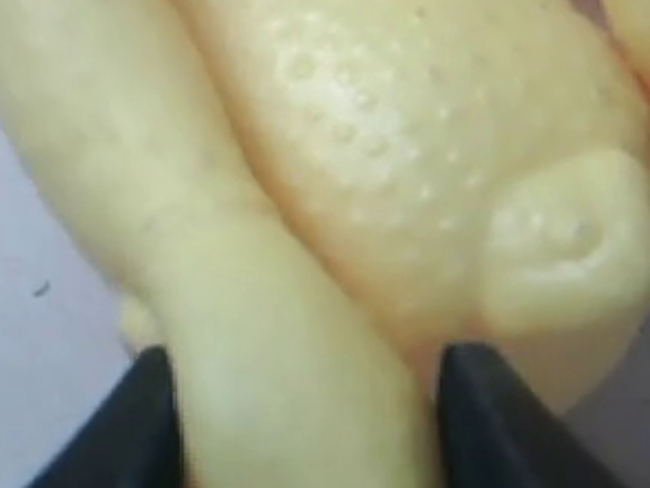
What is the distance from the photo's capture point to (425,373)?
0.134m

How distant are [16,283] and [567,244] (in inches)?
4.88

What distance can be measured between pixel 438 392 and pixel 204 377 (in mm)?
26

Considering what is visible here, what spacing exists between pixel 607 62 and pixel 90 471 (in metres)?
0.093

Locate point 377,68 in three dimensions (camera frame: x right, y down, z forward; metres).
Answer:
(0.007, -0.023, 0.139)

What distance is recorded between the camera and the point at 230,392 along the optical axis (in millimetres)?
101

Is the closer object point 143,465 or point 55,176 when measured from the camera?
point 143,465

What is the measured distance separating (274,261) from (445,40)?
0.159 feet

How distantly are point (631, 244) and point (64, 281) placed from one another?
0.121m

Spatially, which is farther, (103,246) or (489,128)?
(489,128)

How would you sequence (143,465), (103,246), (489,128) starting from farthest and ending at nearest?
(489,128) > (103,246) > (143,465)

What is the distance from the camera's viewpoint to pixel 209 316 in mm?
105

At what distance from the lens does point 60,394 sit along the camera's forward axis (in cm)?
21.3

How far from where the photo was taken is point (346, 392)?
0.102 metres

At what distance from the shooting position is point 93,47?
0.115 metres

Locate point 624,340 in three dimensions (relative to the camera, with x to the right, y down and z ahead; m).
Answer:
(0.038, 0.012, 0.141)

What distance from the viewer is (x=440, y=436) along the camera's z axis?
11.5 centimetres

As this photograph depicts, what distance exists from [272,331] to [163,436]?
14mm

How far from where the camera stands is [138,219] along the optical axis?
11.1 centimetres

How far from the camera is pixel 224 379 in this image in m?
0.102

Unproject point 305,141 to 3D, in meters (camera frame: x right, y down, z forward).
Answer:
(-0.003, -0.013, 0.137)

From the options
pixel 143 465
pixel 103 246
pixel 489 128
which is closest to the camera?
pixel 143 465

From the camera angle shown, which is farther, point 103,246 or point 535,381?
point 535,381
